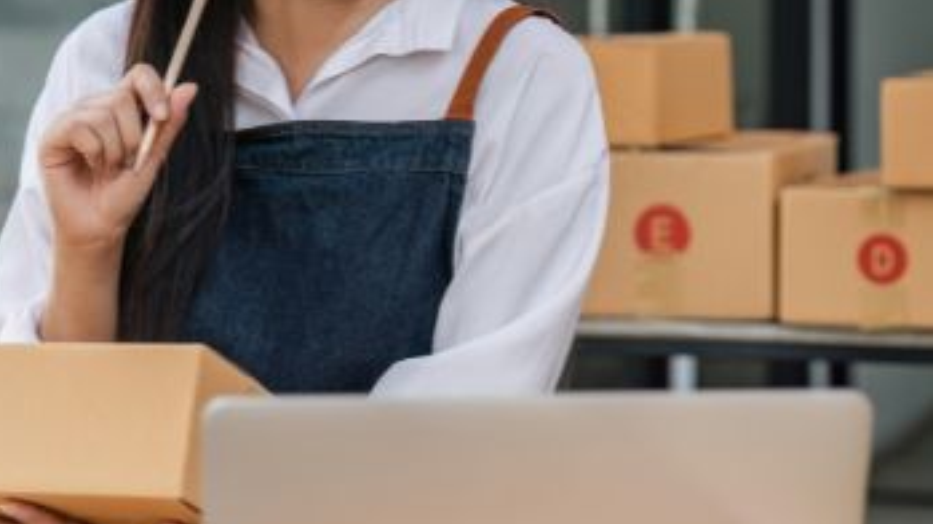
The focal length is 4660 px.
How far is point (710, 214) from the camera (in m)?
6.888
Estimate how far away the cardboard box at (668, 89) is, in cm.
687.5
